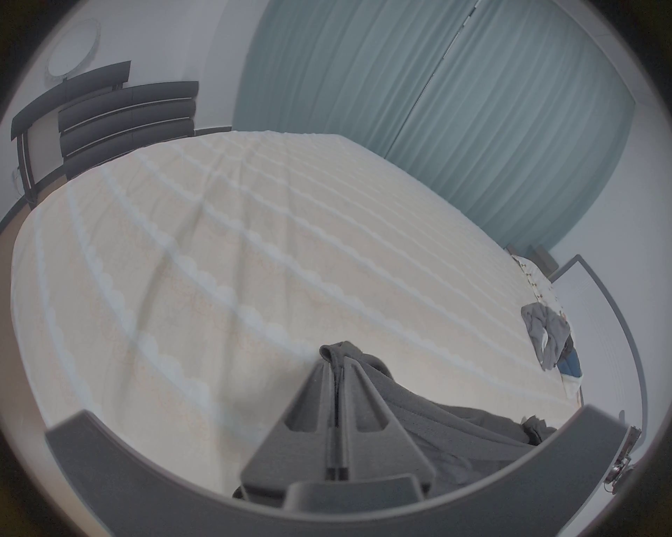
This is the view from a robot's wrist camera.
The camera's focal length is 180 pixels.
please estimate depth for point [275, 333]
15.0 centimetres

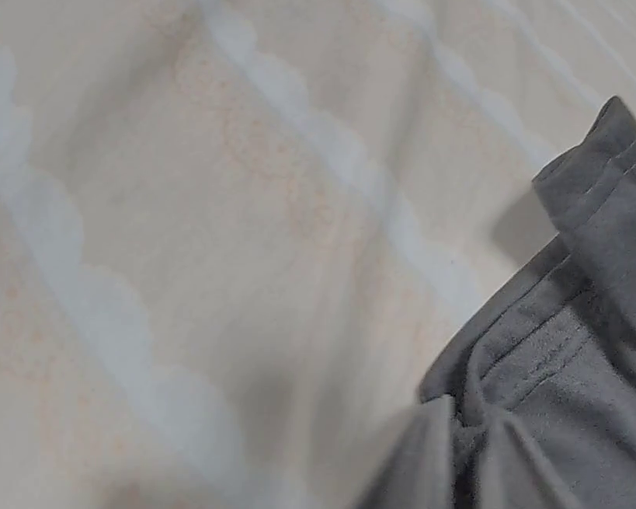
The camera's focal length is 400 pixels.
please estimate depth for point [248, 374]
9.4 centimetres

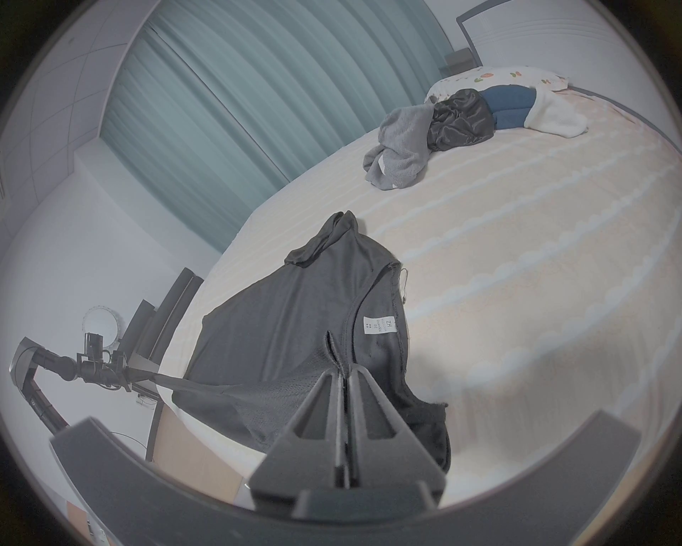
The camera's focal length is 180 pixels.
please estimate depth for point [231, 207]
182.4 centimetres

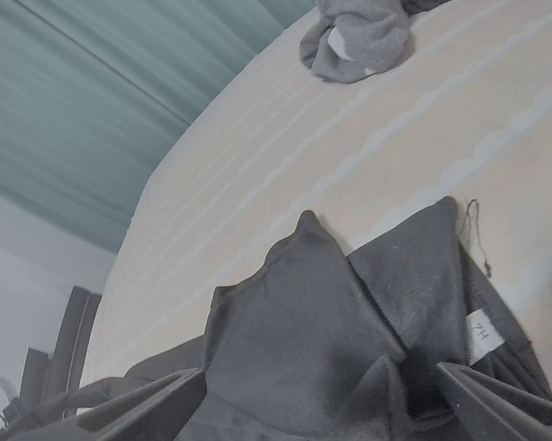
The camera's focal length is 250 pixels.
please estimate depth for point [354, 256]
15.1 centimetres

